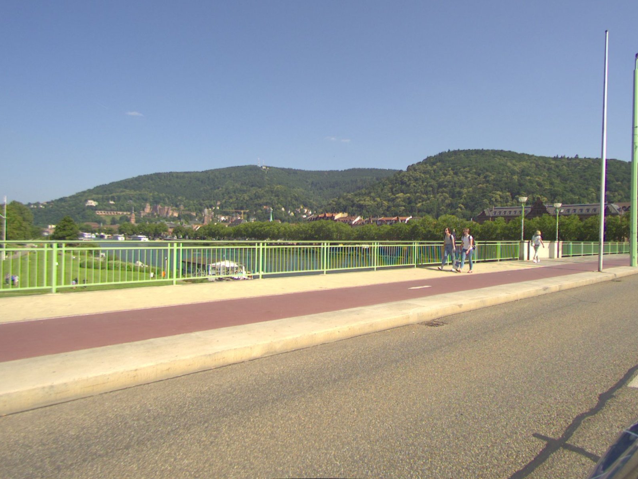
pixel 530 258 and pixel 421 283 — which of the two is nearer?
pixel 421 283

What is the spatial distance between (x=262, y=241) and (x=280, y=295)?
3.03 meters

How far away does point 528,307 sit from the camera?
28.7ft

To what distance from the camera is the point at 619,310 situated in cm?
845

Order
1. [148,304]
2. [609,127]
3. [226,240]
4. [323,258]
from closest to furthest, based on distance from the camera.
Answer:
1. [148,304]
2. [226,240]
3. [323,258]
4. [609,127]

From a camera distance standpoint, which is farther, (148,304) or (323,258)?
(323,258)

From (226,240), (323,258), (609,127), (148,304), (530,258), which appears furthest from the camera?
(530,258)

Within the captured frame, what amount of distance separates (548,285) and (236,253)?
885 cm

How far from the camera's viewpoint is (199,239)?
9.88m

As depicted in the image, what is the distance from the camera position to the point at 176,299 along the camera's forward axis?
7.65m

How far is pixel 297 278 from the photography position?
11447 mm

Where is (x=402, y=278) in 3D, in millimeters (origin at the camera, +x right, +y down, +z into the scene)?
(2532, 1137, 12111)

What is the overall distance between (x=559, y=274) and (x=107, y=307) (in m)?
14.6

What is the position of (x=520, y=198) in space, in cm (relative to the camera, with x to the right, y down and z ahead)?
(1155, -222, 2269)

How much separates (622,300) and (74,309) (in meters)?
12.2

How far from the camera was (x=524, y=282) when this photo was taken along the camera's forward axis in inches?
471

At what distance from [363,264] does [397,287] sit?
4.03 m

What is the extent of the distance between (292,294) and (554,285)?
8.08 meters

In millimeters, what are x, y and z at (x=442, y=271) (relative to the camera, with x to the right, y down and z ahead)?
(4519, 1131, 14471)

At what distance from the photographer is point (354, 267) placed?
1365cm

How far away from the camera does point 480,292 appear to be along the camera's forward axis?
9.55 m

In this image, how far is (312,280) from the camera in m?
11.1

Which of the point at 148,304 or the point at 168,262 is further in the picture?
the point at 168,262
